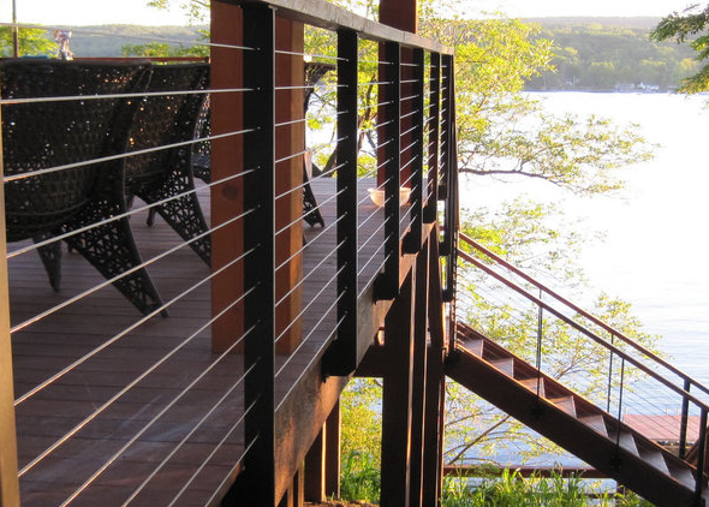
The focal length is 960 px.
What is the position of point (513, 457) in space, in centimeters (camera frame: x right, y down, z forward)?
(324, 415, 1958)

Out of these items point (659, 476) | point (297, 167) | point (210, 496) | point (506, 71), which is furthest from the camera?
point (506, 71)

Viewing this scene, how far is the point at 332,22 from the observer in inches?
74.7

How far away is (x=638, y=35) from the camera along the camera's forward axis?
22.4 m

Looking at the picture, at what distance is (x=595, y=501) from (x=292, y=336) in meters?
7.42

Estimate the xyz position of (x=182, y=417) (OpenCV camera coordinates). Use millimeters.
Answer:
(-326, 310, 1805)

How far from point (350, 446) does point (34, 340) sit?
11232 mm

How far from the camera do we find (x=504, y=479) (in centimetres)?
815

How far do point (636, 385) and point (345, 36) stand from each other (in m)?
18.3

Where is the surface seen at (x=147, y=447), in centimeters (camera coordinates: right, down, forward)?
(-36, 33, 164)

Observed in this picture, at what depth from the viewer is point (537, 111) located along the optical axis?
49.0ft

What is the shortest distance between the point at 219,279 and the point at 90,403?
43 cm

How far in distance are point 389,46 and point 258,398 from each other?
1492mm

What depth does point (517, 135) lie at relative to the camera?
48.9ft

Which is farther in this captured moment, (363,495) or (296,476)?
(363,495)

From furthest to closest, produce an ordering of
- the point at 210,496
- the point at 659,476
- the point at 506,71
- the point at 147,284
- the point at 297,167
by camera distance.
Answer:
the point at 506,71 → the point at 659,476 → the point at 147,284 → the point at 297,167 → the point at 210,496

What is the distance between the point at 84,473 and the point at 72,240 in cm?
143

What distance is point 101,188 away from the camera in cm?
279

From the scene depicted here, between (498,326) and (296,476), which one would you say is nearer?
(296,476)

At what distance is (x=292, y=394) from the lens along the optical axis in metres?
1.91

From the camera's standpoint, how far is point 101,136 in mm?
2702

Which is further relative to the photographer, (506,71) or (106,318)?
(506,71)

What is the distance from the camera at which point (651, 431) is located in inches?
623
